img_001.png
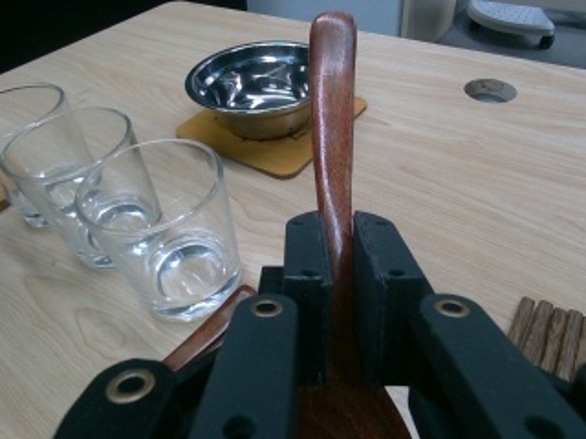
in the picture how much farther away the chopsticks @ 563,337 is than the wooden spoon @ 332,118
3.8 in
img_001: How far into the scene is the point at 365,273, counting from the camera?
3.3 in
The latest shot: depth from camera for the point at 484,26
74.0 in
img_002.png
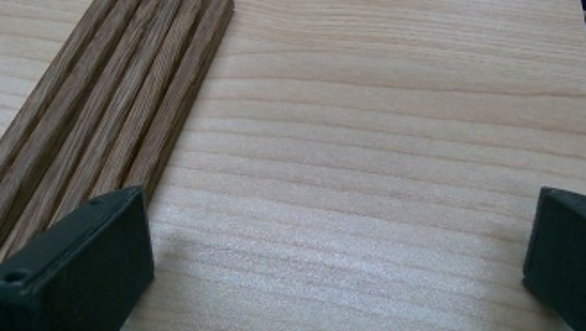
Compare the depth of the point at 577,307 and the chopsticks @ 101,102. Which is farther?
The chopsticks @ 101,102
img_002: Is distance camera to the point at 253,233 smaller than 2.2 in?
No
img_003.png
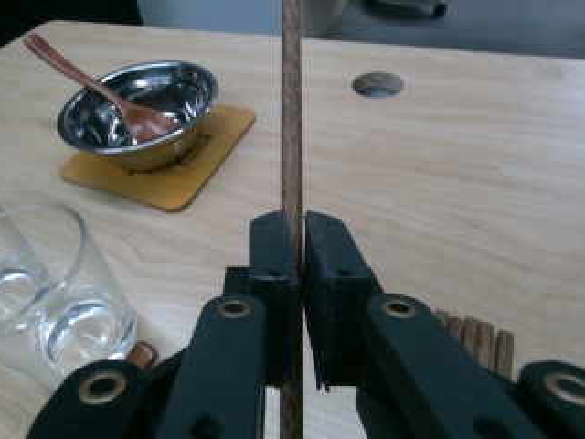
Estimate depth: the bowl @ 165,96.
14.3 in
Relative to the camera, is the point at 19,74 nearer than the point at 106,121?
No
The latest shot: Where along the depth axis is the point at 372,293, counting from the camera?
3.0 in
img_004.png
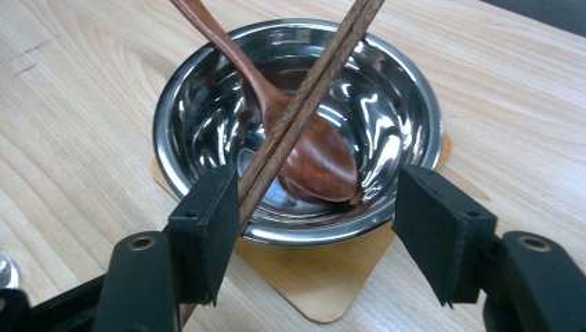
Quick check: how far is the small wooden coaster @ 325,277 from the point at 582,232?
5.6 in
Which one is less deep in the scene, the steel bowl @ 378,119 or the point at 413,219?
The point at 413,219
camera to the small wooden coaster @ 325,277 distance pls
5.8 in
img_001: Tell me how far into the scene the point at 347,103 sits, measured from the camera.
4.4 in
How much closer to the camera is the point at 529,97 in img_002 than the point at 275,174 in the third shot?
8.0 in
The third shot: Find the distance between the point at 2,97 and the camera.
17.6 in
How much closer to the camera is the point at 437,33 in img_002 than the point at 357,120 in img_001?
9.5 in
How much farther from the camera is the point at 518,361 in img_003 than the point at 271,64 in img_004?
1.2 in
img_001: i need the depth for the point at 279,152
13.4 in
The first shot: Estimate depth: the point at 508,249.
10.0 in
